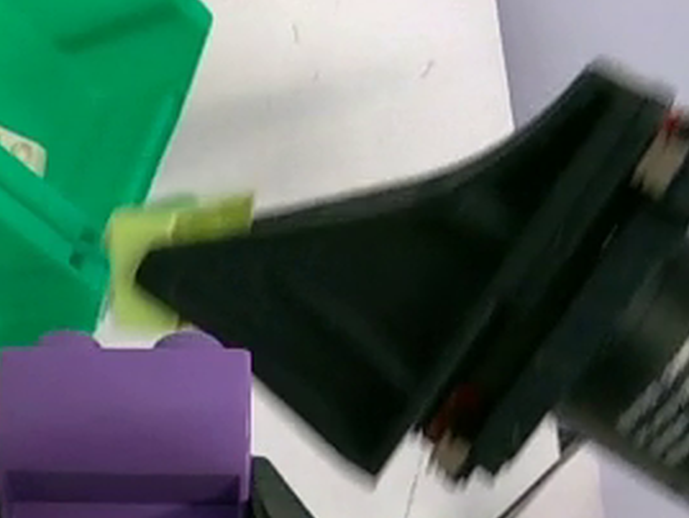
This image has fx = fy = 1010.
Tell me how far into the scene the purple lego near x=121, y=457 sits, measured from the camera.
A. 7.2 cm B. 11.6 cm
B
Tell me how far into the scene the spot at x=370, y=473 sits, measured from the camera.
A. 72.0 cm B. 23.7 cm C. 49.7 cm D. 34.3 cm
B
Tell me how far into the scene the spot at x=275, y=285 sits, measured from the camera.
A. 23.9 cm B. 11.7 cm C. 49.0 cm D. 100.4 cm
A
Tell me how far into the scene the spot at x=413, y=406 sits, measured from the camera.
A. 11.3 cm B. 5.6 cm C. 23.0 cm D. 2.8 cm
C
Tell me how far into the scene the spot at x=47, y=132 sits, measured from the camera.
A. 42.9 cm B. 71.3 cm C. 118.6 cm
A
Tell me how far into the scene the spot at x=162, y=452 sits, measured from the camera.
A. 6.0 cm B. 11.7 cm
B
